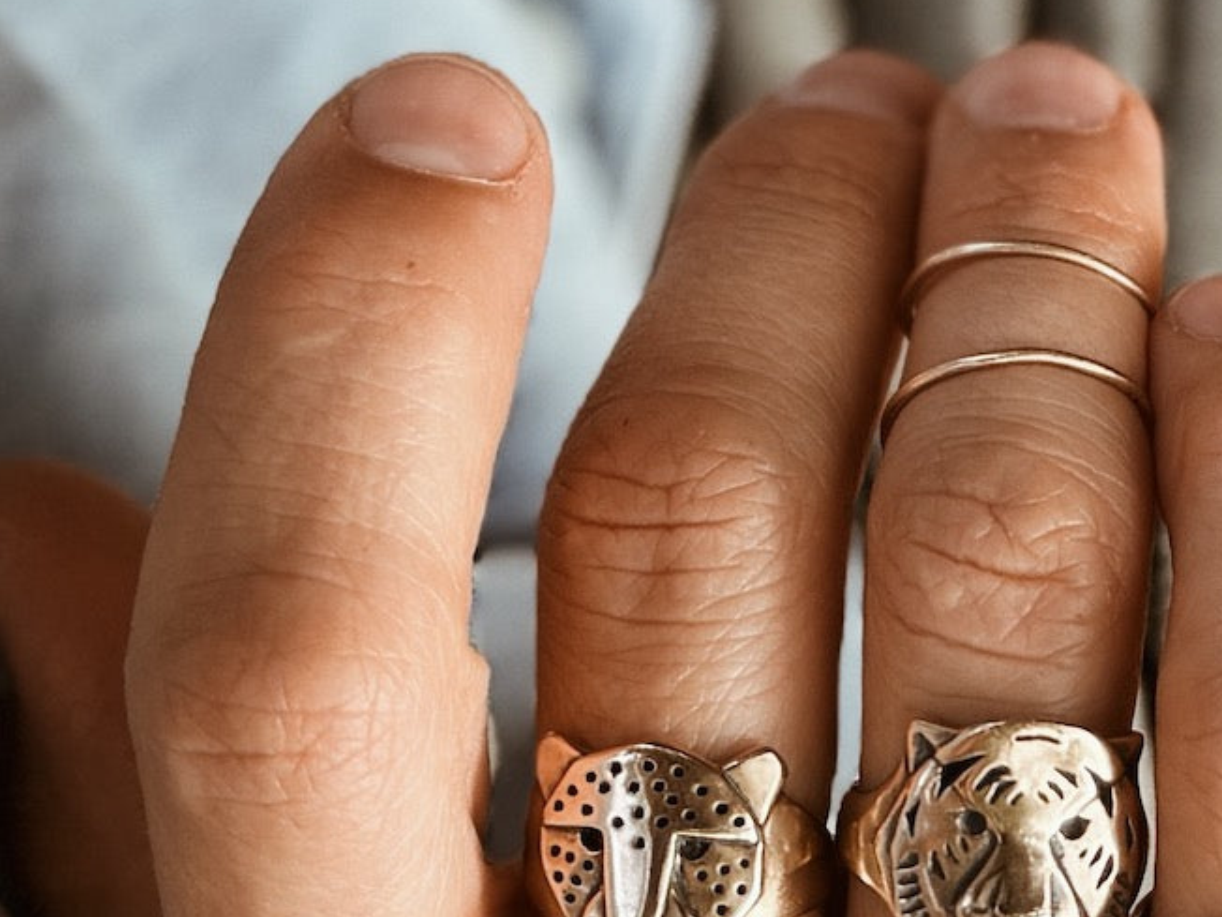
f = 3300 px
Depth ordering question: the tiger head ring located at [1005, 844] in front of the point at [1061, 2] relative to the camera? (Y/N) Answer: Y.
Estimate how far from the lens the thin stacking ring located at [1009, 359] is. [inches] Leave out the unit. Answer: 8.6
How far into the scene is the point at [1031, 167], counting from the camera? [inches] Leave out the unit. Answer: 8.9
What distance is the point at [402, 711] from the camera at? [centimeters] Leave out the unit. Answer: 20.2
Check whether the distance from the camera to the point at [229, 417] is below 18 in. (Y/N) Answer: Y.
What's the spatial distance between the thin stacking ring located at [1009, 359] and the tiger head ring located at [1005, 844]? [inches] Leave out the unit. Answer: 1.4
